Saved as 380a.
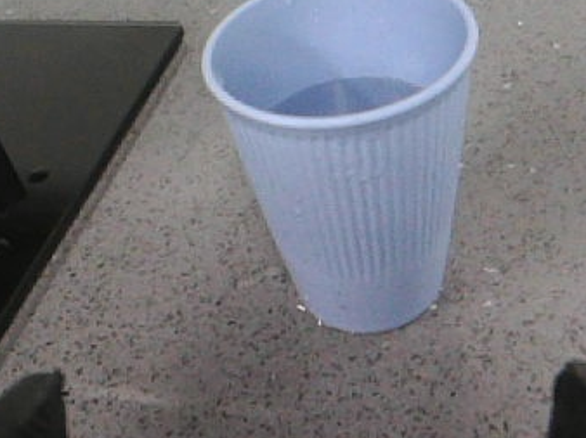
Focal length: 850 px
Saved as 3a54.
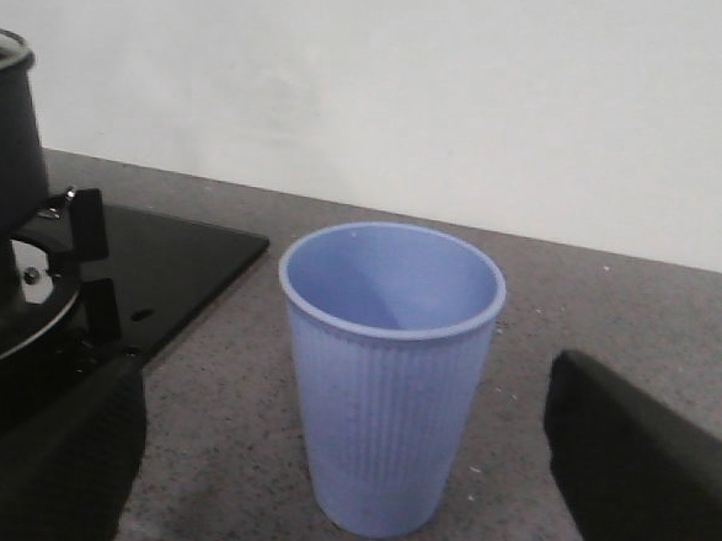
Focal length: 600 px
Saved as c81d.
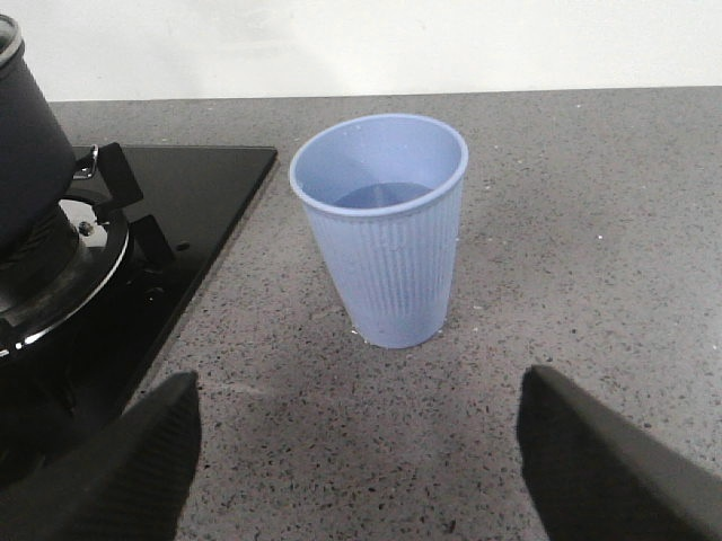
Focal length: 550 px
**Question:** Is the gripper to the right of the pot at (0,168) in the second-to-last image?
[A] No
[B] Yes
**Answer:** [B]

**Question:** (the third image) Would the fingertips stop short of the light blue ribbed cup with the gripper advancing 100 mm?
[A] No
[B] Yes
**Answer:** [B]

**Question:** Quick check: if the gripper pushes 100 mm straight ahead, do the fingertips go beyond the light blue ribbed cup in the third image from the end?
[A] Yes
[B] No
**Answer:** [B]

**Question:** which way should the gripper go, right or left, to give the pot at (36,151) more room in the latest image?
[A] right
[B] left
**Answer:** [A]

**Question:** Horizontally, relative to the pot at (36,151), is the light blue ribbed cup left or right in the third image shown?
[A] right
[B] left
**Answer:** [A]

